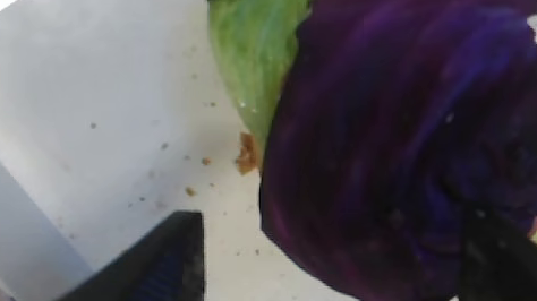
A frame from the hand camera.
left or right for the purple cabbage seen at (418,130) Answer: Easy: right.
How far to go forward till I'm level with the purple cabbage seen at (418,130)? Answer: Close to 16 millimeters.
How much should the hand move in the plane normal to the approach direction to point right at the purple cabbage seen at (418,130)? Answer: The gripper should go 20 millimeters right and 21 millimeters up.
